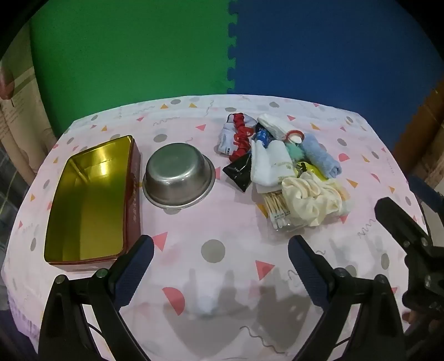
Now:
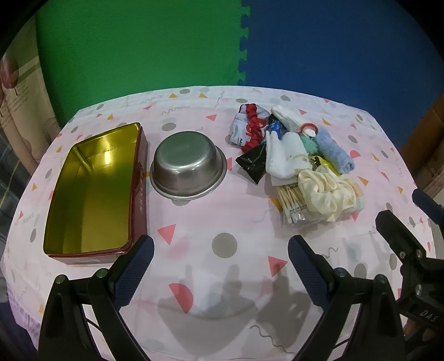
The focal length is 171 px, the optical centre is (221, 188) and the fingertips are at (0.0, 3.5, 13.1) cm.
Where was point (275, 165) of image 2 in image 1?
[260, 173]
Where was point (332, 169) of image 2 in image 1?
[318, 174]
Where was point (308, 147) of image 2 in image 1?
[294, 154]
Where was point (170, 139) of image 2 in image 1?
[160, 151]
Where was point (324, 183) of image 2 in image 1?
[307, 189]
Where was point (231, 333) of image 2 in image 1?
[222, 334]
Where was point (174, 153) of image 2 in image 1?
[165, 164]
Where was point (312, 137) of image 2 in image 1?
[298, 143]
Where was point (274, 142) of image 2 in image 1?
[258, 151]
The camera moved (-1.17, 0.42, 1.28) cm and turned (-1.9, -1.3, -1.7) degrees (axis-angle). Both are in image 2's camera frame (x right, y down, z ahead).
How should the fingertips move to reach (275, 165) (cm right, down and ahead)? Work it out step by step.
Same point in image 1: (260, 173)
Lens distortion: too large to triangulate
Depth by eye: about 20.9 cm
Right of the camera: about 6.9 cm
Down from the camera: about -3.0 cm
From the fingertips = (right, down, depth) - fingertips = (6.9, -3.0, 20.9) - (0.0, 3.5, 13.1) = (6.9, -6.5, 7.8) cm
Is that point where the fingertips would close? no
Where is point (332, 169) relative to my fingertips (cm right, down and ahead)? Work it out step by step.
Same point in image 1: (318, 174)
Lens distortion: too large to triangulate
Depth by eye: about 24.0 cm
Right of the camera: about 18.5 cm
Down from the camera: about -3.2 cm
From the fingertips = (right, down, depth) - fingertips = (18.5, -3.2, 24.0) - (0.0, 3.5, 13.1) = (18.5, -6.7, 10.9) cm
Is that point where the fingertips would close? no
